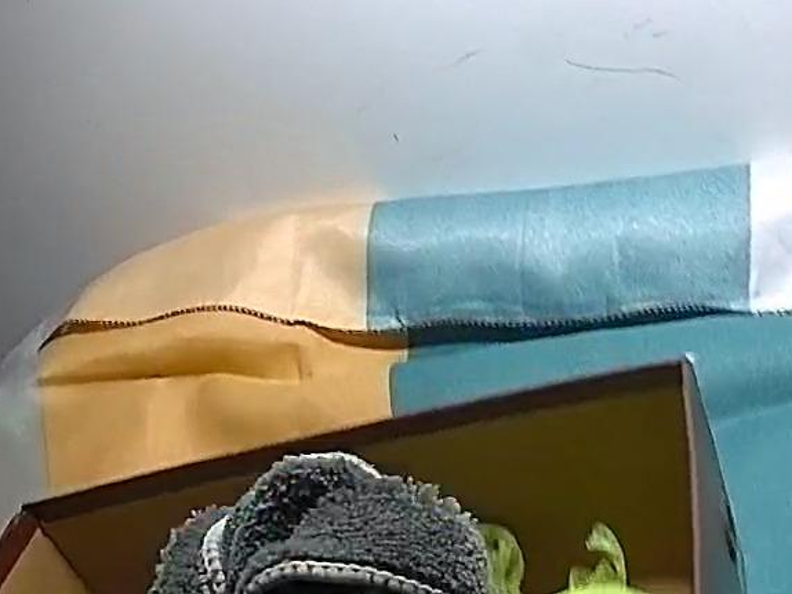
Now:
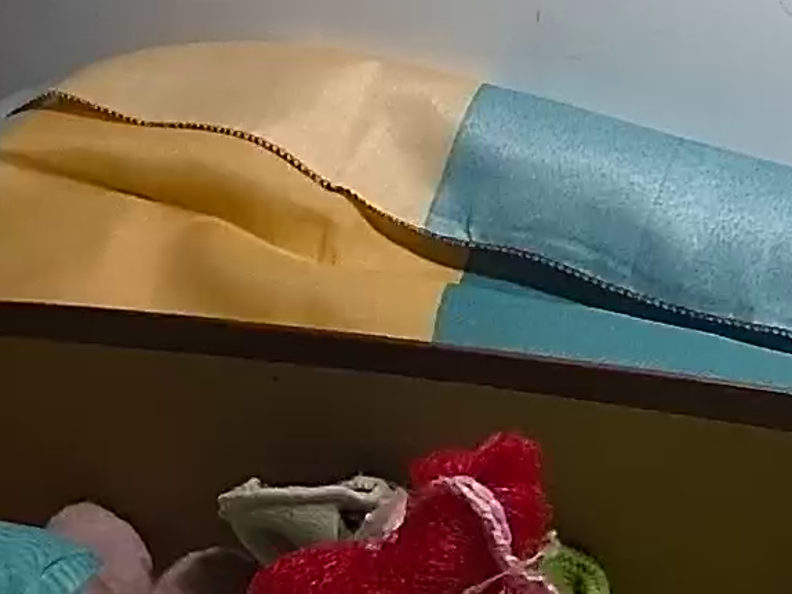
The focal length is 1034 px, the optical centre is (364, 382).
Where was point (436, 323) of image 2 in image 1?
[390, 399]
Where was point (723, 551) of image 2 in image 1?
[582, 492]
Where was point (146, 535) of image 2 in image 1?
out of view
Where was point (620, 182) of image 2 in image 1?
[492, 243]
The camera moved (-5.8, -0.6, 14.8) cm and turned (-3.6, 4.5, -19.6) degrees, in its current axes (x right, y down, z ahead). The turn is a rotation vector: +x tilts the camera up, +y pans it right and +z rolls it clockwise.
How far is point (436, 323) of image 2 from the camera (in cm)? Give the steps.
Match in image 1: (390, 399)
Lens distortion: small
With the camera's turn undone = (390, 399) rotated by (3.6, -4.5, 19.6) degrees = (314, 329)
Shift in x = 314 − 436 = -122 px
Pixels from centre = 314 − 364 = -50 px
Depth = (focal length × move right − pixels from centre × move ahead) ÷ shift = (1034 × (-5.8) − (-50) × 14.8) ÷ (-122) = (-5997.2 − (-740)) ÷ (-122) = -5257.2 ÷ (-122) = 43.1 cm
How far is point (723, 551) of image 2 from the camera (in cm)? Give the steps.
Match in image 1: (582, 492)
Lens distortion: too large to triangulate
Estimated depth ≈ 26.8 cm
